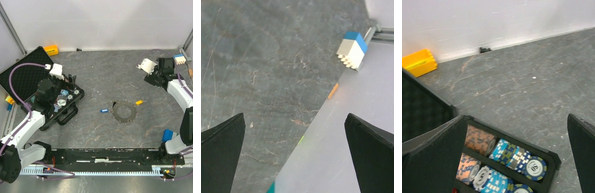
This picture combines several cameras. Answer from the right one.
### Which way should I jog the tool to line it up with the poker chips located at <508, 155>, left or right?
left

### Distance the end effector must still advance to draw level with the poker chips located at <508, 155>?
2.8 cm

